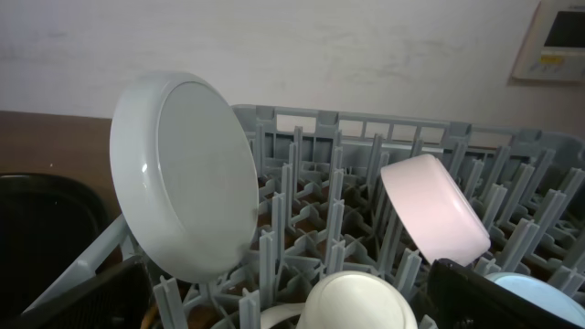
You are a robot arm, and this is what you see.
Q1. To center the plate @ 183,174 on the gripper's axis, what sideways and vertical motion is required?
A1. 7.8 centimeters left and 2.5 centimeters down

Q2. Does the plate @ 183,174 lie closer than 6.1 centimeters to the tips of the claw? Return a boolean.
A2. false

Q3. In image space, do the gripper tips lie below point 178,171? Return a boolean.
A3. true

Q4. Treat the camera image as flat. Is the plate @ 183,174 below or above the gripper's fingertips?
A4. above

